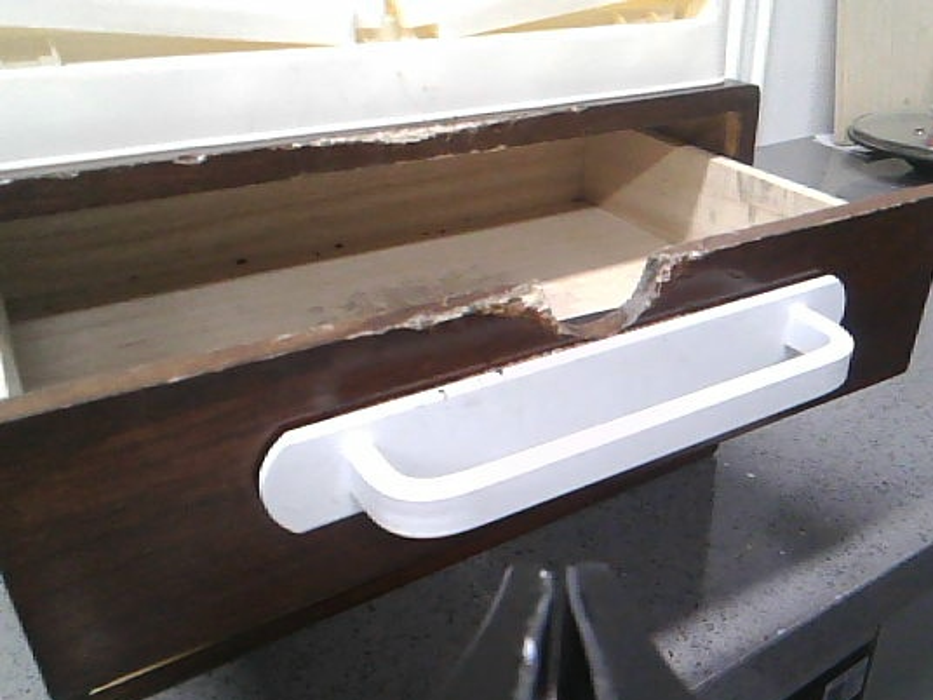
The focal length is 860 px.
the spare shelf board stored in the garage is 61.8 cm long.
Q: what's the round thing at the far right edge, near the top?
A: it looks like a glass pot lid with a metal rim.
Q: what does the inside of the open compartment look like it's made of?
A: light, unpainted wood
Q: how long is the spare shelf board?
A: the spare shelf board is 61.8 cm long.
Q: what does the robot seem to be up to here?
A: it seems to be opening or closing a wooden drawer.
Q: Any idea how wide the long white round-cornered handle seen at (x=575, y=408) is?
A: Around 1.5 inches, I'd say.
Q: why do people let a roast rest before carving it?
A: resting helps the meat hold on to its juices when it's cut.
